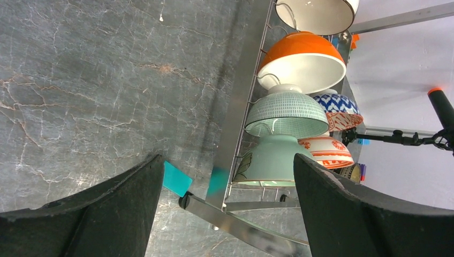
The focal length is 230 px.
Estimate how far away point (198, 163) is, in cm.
32.6
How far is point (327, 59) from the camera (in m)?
0.297
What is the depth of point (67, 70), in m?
0.207
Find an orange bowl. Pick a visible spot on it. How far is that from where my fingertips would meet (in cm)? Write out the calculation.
Where the fingertips would meet: at (227, 158), depth ≈ 14.9 cm
Orange bowl: at (312, 66), depth ≈ 33.1 cm
Forward = object depth - fingertip depth = 33.1 - 14.9 = 18.2 cm
Right of the fingertips ≈ 12.0 cm
Down from the fingertips ≈ -10.8 cm
Total distance = √(forward² + right² + down²) = √(18.2² + 12.0² + (-10.8)²) = 24.3 cm
